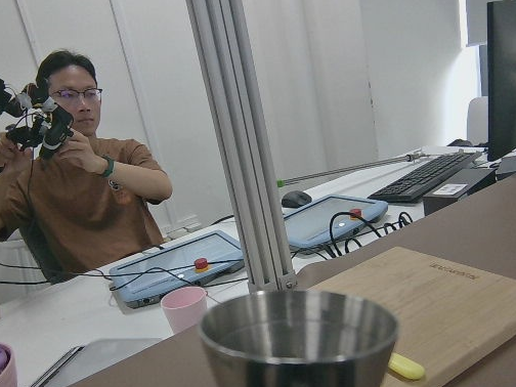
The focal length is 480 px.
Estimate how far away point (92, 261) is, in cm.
154.7
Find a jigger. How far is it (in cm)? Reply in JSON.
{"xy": [319, 373], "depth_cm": 12.5}
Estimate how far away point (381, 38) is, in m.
2.384
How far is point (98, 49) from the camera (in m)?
2.282
